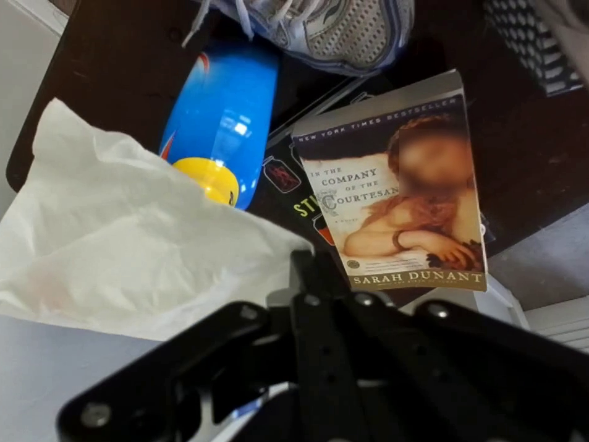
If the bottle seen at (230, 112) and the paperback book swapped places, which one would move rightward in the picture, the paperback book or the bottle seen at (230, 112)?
The bottle

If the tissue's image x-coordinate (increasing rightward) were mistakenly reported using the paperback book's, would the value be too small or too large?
Too large

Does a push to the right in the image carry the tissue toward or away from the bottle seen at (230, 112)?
Toward

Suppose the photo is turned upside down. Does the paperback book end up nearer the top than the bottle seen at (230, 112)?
Yes

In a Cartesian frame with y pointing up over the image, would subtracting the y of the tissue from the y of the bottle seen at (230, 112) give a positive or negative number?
Positive

